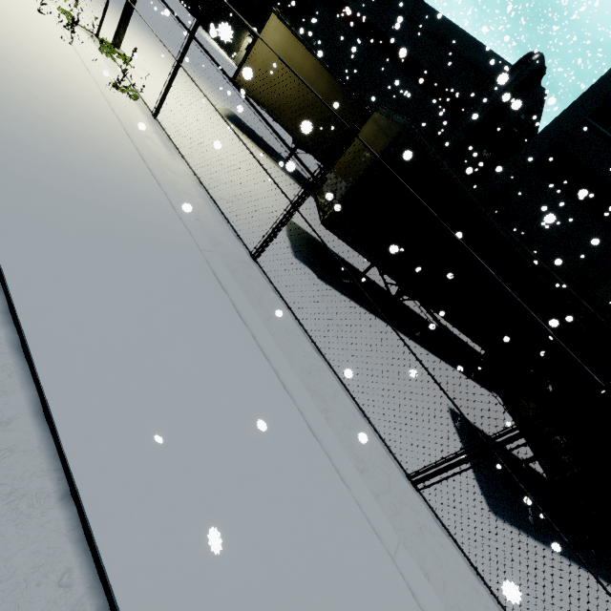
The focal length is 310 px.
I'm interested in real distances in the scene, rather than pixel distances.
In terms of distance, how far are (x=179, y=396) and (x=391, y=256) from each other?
6587mm

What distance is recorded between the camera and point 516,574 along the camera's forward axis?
554 cm

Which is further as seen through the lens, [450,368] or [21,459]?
[450,368]

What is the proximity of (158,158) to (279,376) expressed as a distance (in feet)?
18.0

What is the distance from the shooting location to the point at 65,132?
188 inches

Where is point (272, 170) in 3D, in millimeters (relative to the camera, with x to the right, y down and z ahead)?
(-1375, -5638, 12750)

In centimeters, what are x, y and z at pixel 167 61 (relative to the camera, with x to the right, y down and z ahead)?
(-585, -1034, 1295)

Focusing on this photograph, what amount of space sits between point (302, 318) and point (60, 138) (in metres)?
4.81

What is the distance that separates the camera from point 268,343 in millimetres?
4633

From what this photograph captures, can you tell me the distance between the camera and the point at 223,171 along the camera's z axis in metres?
8.63

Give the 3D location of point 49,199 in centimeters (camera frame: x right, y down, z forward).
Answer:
(-312, -129, 371)

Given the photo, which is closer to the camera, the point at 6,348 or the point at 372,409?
the point at 6,348

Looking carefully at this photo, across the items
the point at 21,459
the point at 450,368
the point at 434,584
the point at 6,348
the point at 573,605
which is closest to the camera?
the point at 21,459

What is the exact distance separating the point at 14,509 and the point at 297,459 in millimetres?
2483

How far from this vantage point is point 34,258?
3096mm

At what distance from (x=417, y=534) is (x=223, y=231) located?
6178 mm

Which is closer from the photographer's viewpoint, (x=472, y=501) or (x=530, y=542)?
(x=472, y=501)

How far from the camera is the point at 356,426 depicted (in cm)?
506

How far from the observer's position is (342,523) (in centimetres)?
347

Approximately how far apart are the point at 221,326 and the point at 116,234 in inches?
72.4

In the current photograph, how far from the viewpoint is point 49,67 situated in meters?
5.72

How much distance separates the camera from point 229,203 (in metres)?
7.46

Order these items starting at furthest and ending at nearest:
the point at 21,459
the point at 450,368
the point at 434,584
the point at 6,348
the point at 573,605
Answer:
1. the point at 450,368
2. the point at 573,605
3. the point at 434,584
4. the point at 6,348
5. the point at 21,459
